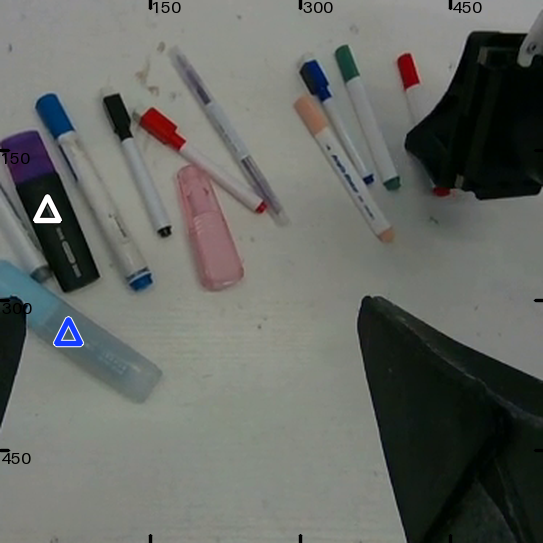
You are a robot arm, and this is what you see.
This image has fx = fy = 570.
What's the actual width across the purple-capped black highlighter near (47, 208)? About 2.7 cm.
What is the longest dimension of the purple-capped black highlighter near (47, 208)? About 10.6 cm.
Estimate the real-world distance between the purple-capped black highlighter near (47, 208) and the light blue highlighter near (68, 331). About 7.7 cm.
